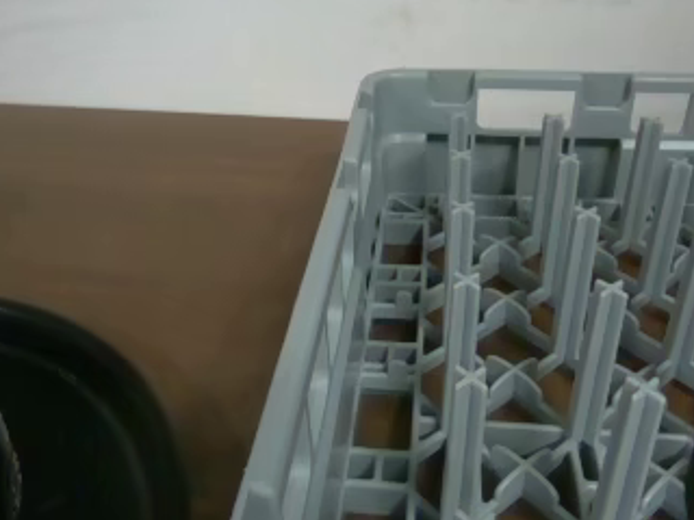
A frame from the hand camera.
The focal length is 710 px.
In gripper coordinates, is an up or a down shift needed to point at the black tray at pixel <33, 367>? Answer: down
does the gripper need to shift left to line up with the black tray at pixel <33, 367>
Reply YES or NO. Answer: YES
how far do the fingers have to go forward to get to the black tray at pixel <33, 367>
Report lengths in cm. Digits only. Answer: 22
